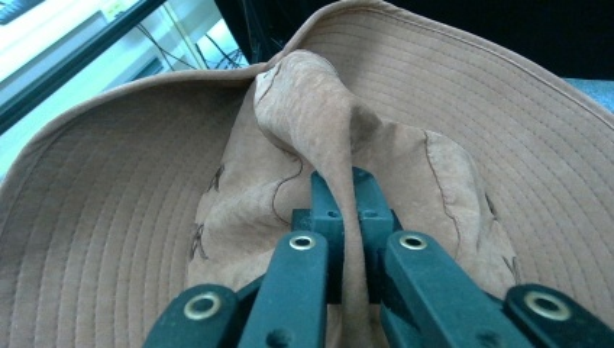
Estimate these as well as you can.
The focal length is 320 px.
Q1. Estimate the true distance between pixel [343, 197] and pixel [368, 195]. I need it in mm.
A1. 10 mm

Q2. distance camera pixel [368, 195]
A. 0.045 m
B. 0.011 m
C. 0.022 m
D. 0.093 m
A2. D

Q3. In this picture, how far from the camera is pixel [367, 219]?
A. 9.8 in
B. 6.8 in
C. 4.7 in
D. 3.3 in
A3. D

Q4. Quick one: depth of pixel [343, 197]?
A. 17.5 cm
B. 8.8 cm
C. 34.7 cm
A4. B

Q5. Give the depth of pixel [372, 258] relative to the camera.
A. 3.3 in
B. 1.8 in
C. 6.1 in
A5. A

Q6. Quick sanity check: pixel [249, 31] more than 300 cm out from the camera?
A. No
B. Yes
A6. A

